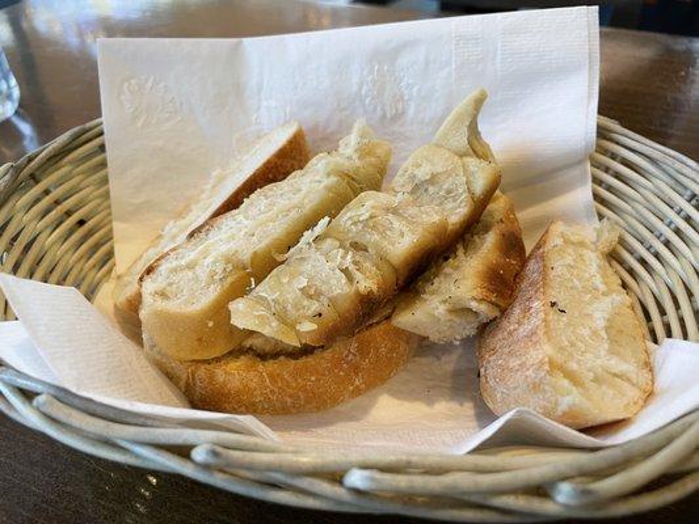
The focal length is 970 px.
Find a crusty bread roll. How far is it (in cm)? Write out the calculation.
Pixel: (289, 374)
Endpoints: (179, 387), (409, 355)
Span in pixels = √((409 − 179)² + (387 − 355)²) = 232 px
Physical span ≈ 7.1 cm
Distance = focal length × physical span / span in pixels = 970 × 7.1 / 232 = 29.7 cm
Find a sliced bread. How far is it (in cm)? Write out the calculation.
Pixel: (568, 337)
Endpoints: (563, 423), (576, 227)
Span in pixels = √((576 − 563)² + (423 − 227)²) = 196 px
Physical span ≈ 5.8 cm
Distance = focal length × physical span / span in pixels = 970 × 5.8 / 196 = 28.7 cm
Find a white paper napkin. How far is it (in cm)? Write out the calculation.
Pixel: (342, 87)
Endpoints: (106, 122), (594, 87)
Span in pixels = √((594 − 106)² + (122 − 87)²) = 489 px
Physical span ≈ 18.2 cm
Distance = focal length × physical span / span in pixels = 970 × 18.2 / 489 = 36.1 cm
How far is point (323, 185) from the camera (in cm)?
31.7
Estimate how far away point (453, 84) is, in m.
0.355
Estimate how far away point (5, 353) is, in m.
0.259
